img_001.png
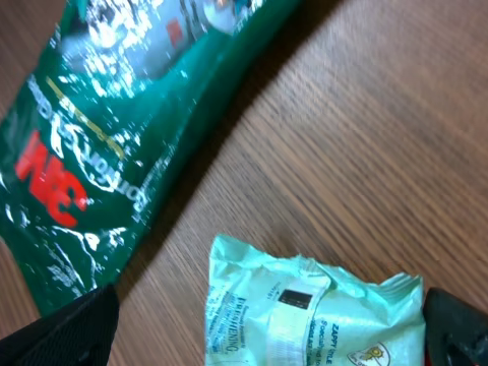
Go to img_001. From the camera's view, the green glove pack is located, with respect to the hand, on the left.
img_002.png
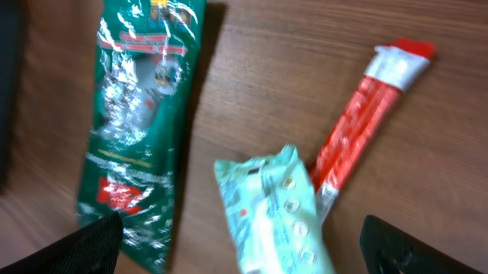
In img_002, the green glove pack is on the left.
